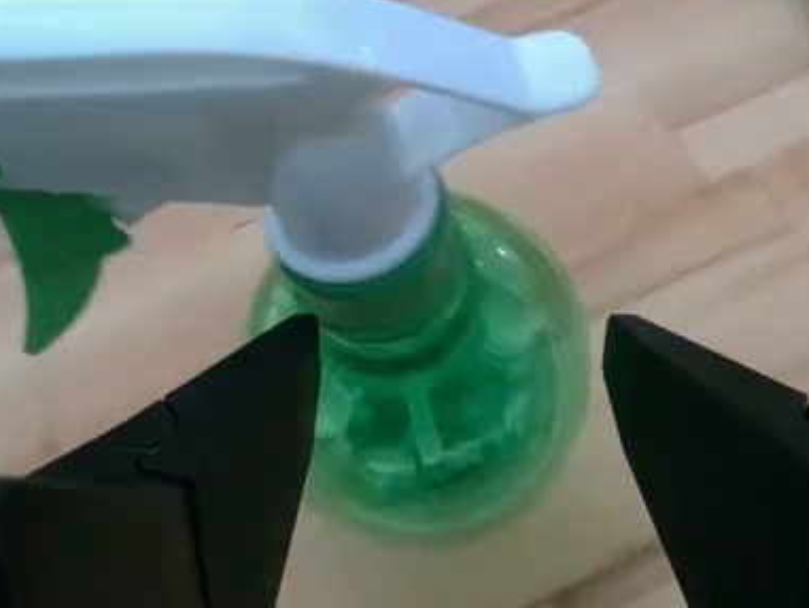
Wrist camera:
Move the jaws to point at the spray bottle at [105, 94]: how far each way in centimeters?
4.2 centimetres to the left and 4.4 centimetres up
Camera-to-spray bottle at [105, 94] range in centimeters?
7.4 centimetres
